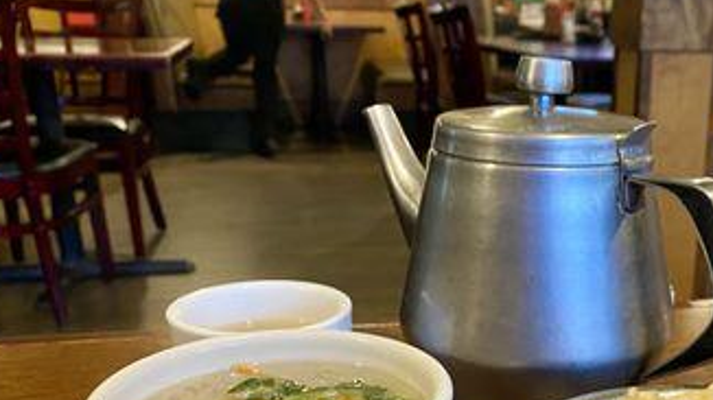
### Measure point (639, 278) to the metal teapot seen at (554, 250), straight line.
4.4 cm

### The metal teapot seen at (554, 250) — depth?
53.2 cm

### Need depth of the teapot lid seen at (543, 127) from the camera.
54.2 cm

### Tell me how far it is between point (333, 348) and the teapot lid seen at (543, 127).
12.4 cm

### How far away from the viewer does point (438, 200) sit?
55.4 cm

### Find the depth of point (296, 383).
50.6 cm

